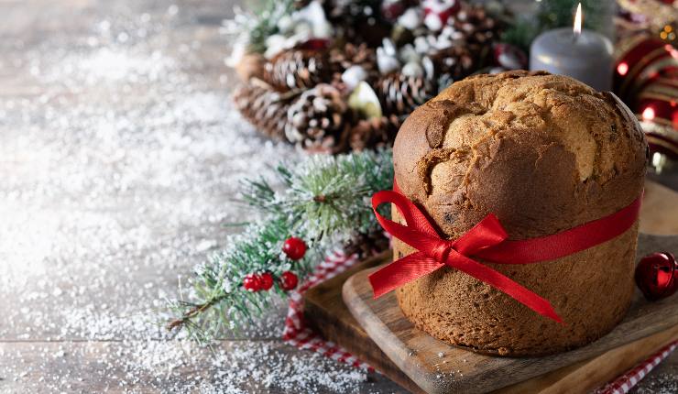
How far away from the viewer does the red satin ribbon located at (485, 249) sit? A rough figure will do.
Roughly 763 millimetres

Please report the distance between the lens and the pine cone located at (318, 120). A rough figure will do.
Roughly 1057 millimetres

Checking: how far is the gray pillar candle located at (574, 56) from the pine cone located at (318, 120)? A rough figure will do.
Roughly 215 millimetres

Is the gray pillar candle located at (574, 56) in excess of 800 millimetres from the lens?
Yes

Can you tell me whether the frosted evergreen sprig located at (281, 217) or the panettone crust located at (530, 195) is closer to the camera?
The panettone crust

